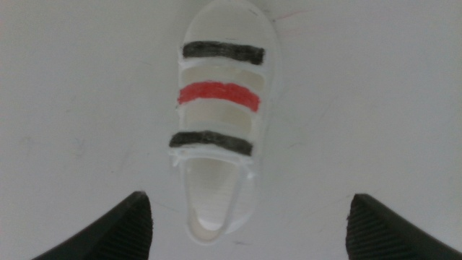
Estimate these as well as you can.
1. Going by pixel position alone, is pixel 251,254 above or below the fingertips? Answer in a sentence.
Pixel 251,254 appears below the fingertips in the image.
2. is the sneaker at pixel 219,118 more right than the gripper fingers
No.
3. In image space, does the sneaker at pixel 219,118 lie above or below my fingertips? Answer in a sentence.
The sneaker at pixel 219,118 appears above the fingertips in the picture.
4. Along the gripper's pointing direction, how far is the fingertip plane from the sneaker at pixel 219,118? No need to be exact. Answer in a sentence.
Along where the gripper points, the separation between its tips and the sneaker at pixel 219,118 is 4 cm.
